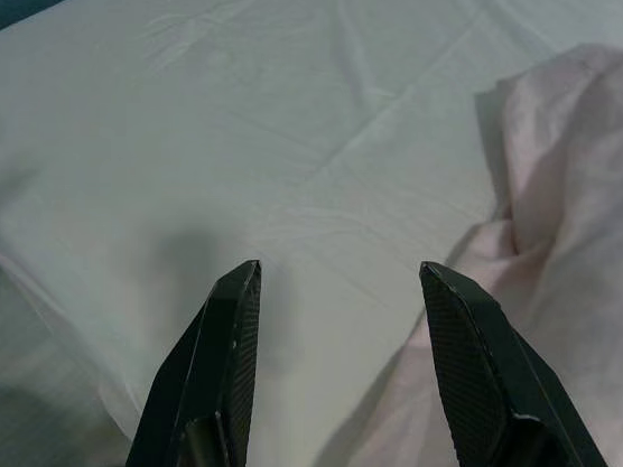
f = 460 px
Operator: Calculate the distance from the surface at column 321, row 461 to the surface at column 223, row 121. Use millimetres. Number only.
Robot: 322
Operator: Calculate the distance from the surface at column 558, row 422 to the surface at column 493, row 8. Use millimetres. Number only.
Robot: 652
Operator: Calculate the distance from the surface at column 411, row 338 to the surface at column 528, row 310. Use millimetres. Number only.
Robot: 84
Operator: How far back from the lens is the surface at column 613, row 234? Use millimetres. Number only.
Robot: 268
